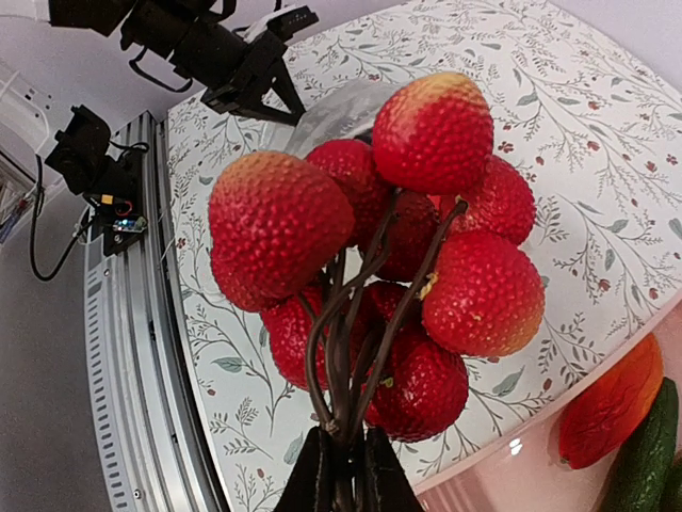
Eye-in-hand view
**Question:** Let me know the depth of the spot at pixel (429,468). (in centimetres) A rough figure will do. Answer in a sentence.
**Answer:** Looking through the camera, the spot at pixel (429,468) is about 23 centimetres away.

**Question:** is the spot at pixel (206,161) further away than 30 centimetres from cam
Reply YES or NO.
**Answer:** YES

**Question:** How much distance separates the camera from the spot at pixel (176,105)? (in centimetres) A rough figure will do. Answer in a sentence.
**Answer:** Relative to the camera, the spot at pixel (176,105) sits at a depth of 60 centimetres.

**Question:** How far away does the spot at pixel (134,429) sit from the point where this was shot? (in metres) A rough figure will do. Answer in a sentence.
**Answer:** The camera is separated from the spot at pixel (134,429) by 0.30 metres.

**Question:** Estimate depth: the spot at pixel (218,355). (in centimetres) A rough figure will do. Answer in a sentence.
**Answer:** Looking through the camera, the spot at pixel (218,355) is about 32 centimetres away.

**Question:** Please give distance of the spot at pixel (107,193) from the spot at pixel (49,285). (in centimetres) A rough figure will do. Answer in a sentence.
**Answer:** As the crow flies, the spot at pixel (107,193) to the spot at pixel (49,285) is 19 centimetres.

